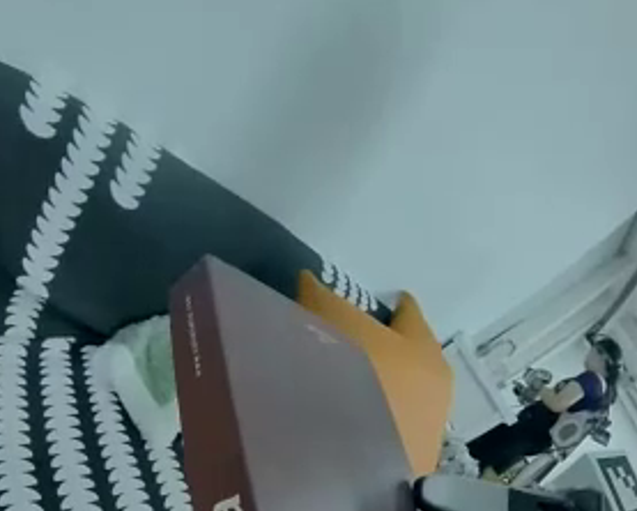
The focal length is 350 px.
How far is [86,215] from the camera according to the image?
0.394 meters

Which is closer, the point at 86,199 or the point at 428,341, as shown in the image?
the point at 86,199

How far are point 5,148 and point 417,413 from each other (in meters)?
0.832

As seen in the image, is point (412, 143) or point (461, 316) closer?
point (412, 143)

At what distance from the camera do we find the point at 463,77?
69.5 cm

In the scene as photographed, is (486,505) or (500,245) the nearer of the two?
(486,505)

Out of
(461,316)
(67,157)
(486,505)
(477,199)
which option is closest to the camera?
(486,505)

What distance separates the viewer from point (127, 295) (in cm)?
47.6

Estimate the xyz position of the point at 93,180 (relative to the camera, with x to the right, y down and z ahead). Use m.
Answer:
(-0.268, -0.107, 0.389)

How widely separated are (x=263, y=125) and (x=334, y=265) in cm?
38.7

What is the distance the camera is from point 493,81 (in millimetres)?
738

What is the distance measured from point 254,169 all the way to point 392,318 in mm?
692

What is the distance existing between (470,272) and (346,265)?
2.200 ft

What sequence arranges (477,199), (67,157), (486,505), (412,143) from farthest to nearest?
(477,199) → (412,143) → (67,157) → (486,505)

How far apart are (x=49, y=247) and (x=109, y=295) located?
11.5cm

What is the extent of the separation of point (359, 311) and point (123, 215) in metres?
0.445

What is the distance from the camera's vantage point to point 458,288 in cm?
140.4

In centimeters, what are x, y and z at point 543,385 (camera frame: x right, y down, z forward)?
(151.0, 75.0, 200.7)

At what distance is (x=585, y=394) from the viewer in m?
1.739

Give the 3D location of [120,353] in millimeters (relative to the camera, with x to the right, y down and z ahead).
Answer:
(-295, 132, 453)

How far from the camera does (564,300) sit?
10.781ft

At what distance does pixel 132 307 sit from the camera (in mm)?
490

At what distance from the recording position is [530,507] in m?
0.160
